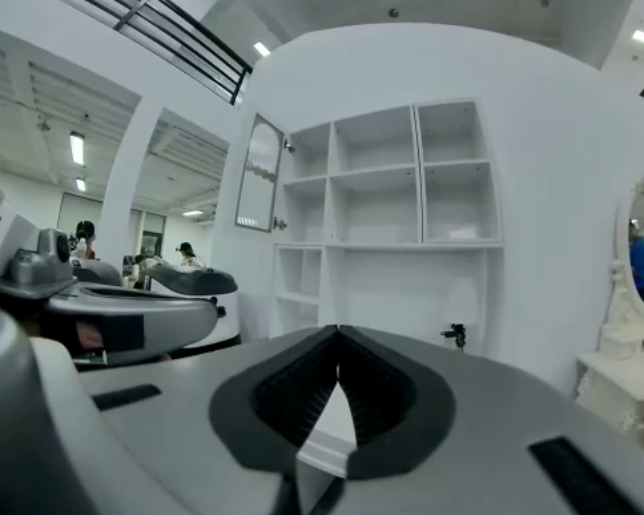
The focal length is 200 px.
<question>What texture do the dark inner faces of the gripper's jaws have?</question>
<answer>Ridged, with fine ribs</answer>
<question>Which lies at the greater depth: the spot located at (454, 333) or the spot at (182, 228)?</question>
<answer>The spot at (182, 228)</answer>
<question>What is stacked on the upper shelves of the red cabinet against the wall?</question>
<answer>Nothing; the cabinet is white and its upper shelves are empty</answer>
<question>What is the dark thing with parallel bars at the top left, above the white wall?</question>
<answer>It is a railing along an upper level.</answer>
